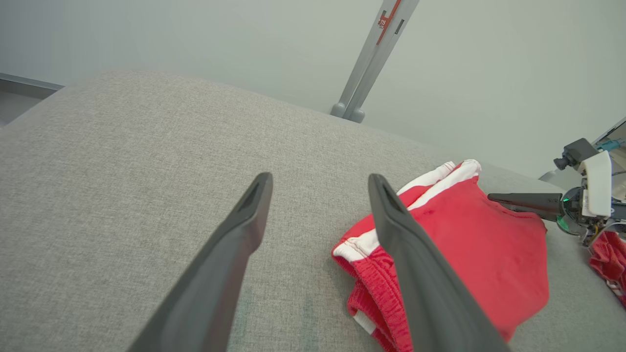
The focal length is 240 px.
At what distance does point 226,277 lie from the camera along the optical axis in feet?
0.211

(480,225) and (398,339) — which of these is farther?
(480,225)

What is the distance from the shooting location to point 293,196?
0.251 metres

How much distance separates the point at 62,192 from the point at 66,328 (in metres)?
0.110

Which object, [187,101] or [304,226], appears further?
[187,101]

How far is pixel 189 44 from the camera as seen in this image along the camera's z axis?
595 mm

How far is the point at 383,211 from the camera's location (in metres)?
0.085

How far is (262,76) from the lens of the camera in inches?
26.02

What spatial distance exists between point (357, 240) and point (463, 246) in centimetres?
14.7

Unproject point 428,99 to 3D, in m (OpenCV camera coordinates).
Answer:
(0.355, -0.211, 0.722)

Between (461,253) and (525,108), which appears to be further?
(525,108)

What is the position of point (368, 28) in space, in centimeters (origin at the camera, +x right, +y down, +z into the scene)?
(14.1, -34.9, 58.5)

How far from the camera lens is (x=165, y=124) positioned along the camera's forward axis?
0.271 metres

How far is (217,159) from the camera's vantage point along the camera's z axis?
0.255 meters

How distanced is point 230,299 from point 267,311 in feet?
0.422

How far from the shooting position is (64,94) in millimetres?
277

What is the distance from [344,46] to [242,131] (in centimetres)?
44.9
